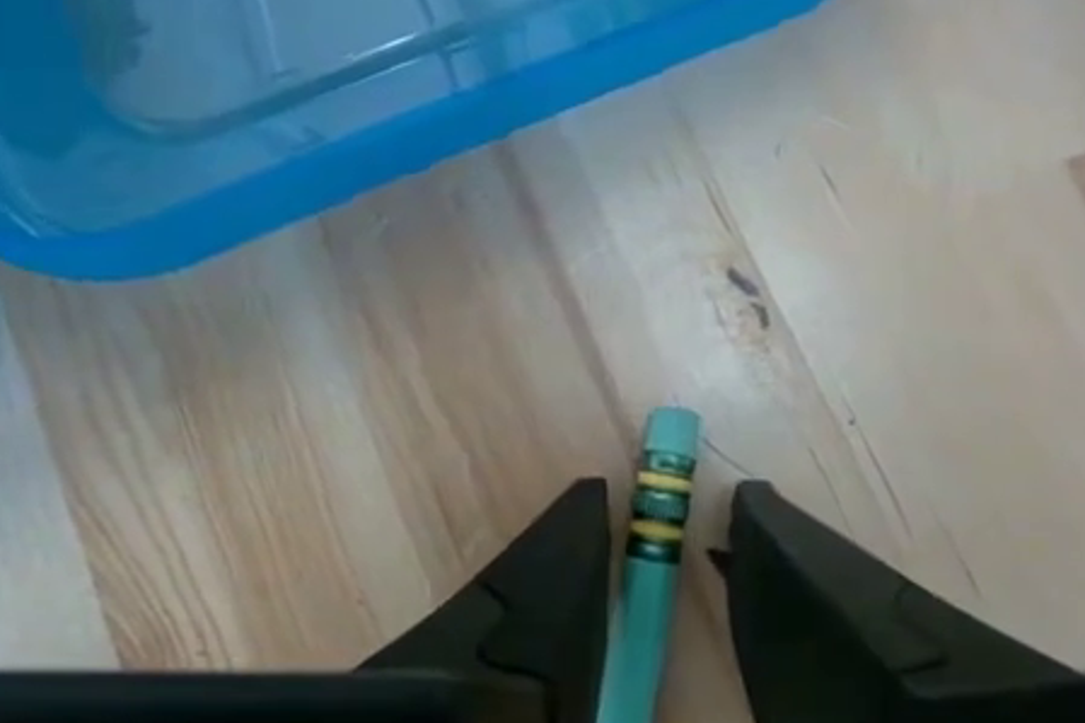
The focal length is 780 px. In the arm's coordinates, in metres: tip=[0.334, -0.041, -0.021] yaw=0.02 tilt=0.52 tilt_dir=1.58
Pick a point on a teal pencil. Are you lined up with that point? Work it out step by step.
Teal pencil: at (648, 596)
Where the gripper would land: (669, 513)
Offset right in the image ≈ -0.004 m
Offset up in the image ≈ -0.010 m
Image right, in the arm's axes = (cos(yaw), sin(yaw)) = (cos(0.02), sin(0.02)) = (1.000, 0.020)
Image up, in the arm's axes = (-sin(yaw), cos(yaw)) = (-0.020, 1.000)
Move = offset right * image right + offset up * image up = -0.004 * (1.000, 0.020) + (-0.010) * (-0.020, 1.000) = (-0.004, -0.010) m
New position = tip + move = (0.334, -0.041) + (-0.004, -0.010) = (0.330, -0.051) m
Distance to move = sqrt((-0.004)^2 + (-0.010)^2) = 0.011 m
Lined up (within 0.02 m)? 0.011 < 0.02, so yes
